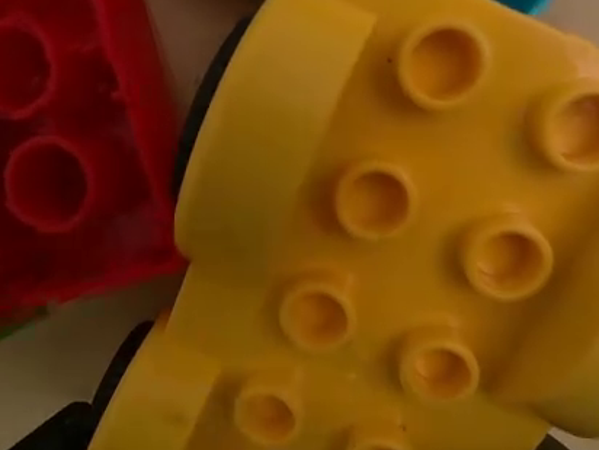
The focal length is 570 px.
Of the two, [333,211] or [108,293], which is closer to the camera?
[333,211]

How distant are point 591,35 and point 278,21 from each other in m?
0.059

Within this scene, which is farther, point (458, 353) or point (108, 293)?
point (108, 293)

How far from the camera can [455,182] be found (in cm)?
6.5

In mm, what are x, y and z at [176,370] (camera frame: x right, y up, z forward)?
(-16, -19, 74)

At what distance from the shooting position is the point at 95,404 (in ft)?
0.275

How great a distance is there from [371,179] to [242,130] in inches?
0.63

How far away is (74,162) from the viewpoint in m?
0.080

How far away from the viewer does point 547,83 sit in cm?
6.2

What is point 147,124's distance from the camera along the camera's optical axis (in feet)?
0.252

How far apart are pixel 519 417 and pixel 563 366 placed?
0.011m

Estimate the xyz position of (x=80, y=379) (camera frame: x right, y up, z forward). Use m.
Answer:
(-0.040, -0.028, 0.103)

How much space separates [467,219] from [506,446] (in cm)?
3.1

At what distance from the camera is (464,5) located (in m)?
0.061

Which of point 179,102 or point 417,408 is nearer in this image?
point 417,408

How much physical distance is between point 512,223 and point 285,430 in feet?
0.126

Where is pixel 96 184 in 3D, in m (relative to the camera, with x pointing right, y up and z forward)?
(-0.027, 0.005, 0.074)

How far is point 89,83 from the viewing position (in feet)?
0.251

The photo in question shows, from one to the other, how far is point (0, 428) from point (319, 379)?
0.070 metres

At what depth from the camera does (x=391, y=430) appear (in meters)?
0.074

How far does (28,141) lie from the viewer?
74mm
